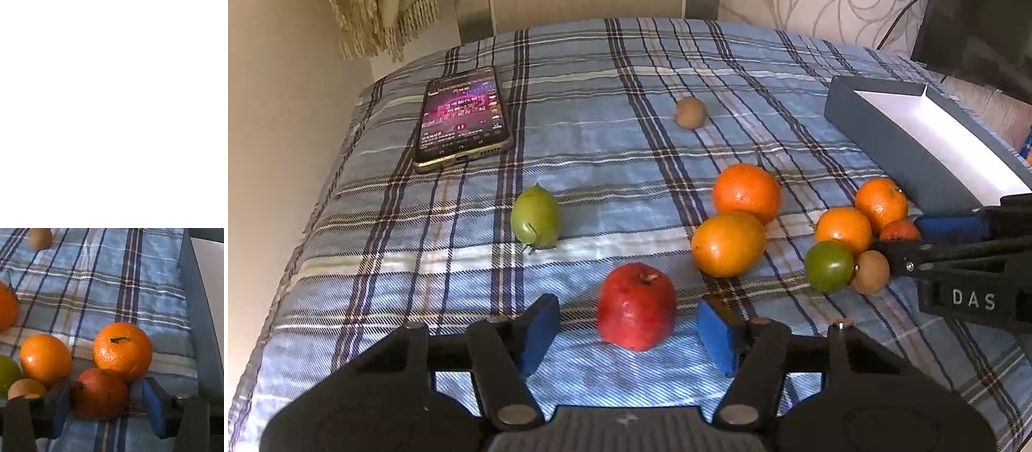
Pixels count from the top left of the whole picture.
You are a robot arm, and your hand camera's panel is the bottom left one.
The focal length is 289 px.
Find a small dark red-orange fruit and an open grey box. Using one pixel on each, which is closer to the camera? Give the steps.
Small dark red-orange fruit: at (100, 393), depth: about 14.6 cm
Open grey box: at (202, 323), depth: about 18.2 cm
Depths: 14.6 < 18.2
Closer to the camera: small dark red-orange fruit
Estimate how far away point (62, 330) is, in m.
0.207
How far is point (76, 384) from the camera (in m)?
0.153
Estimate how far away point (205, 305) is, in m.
0.174
